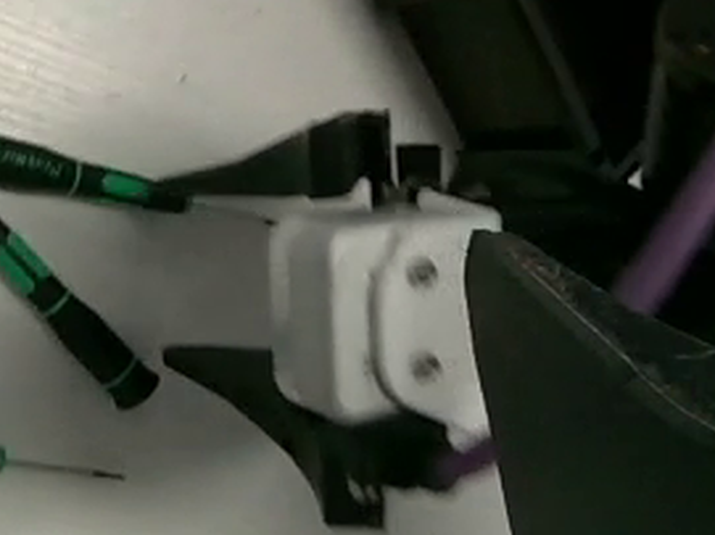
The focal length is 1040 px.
[INFO] Euclidean distance the surface at (426,1) to the surface at (558,383): 0.33 m.
[INFO] true distance the surface at (328,317) to the surface at (339,359): 0.01 m.
[INFO] the surface at (339,359) vs the surface at (558,383) nearer: The surface at (558,383).
[INFO] the surface at (328,317) to the surface at (560,473) depth separation: 0.10 m.
[INFO] viewer distance to the surface at (568,512): 0.11 m.
[INFO] depth at the surface at (346,85): 0.44 m.
[INFO] the surface at (346,85) ↔ the surface at (568,512) distance: 0.35 m.
[INFO] the surface at (426,1) camera range: 0.42 m.
